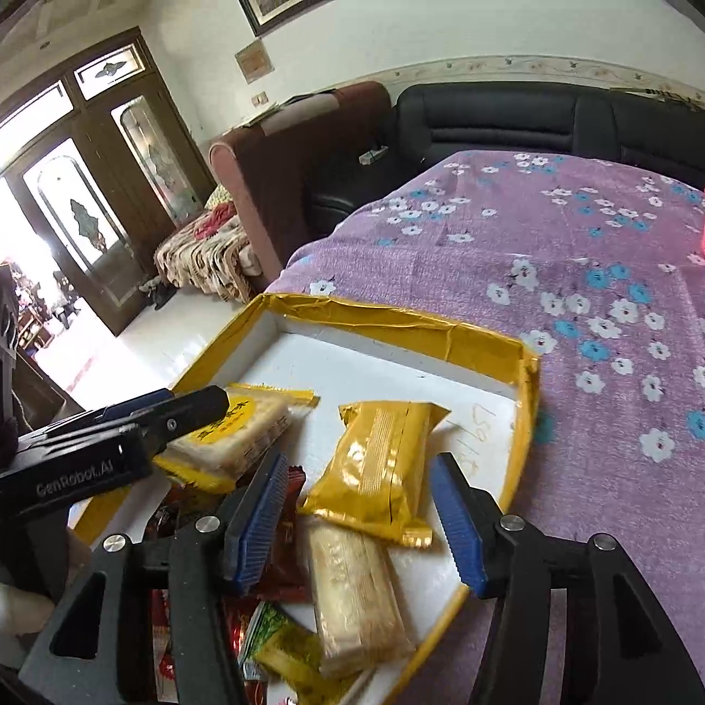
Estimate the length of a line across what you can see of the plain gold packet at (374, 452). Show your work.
Real size ~ 7.0 cm
Opposite edges: (364, 535), (381, 400)
Apparent size = sqrt((381 - 364)**2 + (535 - 400)**2) = 136 px
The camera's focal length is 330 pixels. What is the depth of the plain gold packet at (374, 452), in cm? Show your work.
Distance from the camera = focal length * real size / apparent size = 330 * 7.0 / 136 = 17.0 cm
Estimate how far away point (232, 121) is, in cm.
199.6
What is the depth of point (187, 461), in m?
0.176
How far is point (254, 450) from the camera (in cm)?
18.7
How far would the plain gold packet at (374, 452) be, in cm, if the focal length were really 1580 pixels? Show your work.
Distance from the camera = focal length * real size / apparent size = 1580 * 7.0 / 136 = 81.3 cm
